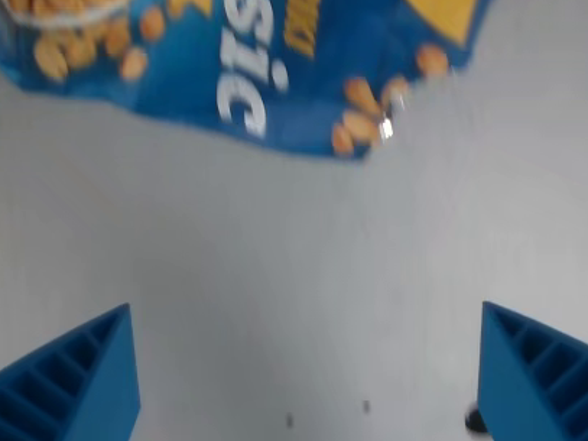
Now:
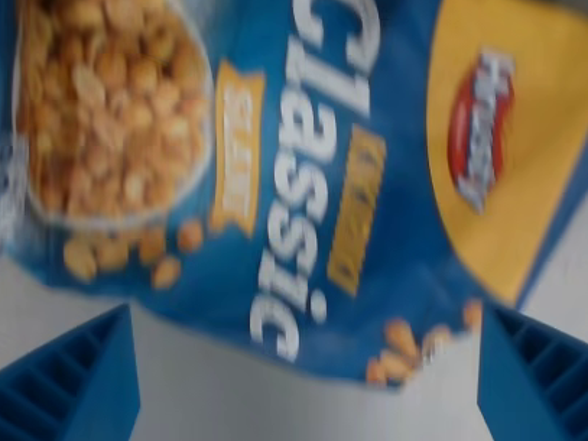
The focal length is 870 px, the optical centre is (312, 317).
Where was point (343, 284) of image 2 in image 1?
[301, 48]
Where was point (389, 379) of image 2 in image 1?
[355, 144]
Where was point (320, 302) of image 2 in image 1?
[281, 72]
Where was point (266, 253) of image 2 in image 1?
[225, 30]
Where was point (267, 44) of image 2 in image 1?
out of view
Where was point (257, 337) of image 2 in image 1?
[226, 117]
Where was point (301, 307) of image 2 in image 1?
[264, 80]
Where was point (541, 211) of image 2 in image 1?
out of view
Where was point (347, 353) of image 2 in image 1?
[312, 121]
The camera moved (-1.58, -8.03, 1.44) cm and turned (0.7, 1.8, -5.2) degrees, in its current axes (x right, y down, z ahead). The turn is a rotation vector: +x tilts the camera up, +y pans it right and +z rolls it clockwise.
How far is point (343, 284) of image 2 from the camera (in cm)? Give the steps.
Match in image 1: (301, 48)
Lens distortion: small
Corrected for the turn = (301, 48) rotated by (-0.7, -1.8, 5.2) degrees = (298, 58)
Parallax in y = 58 - 284 = -226 px
Pixels from centre = 58 - 317 = -259 px
Depth = (focal length · move down - pixels from centre · move ahead) / parallax = (870 · (-8.03) - (-259) · 1.44) / (-226) = (-6986.1 - (-372.96)) / (-226) = -6613.14 / (-226) = 29.3 cm
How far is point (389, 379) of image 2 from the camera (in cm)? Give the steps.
Match in image 1: (355, 144)
Lens distortion: small
Corrected for the turn = (355, 144) rotated by (-0.7, -1.8, 5.2) degrees = (343, 159)
Parallax in y = 159 - 379 = -220 px
Pixels from centre = 159 - 317 = -158 px
Depth = (focal length · move down - pixels from centre · move ahead) / parallax = (870 · (-8.03) - (-158) · 1.44) / (-220) = (-6986.1 - (-227.52)) / (-220) = -6758.58 / (-220) = 30.7 cm
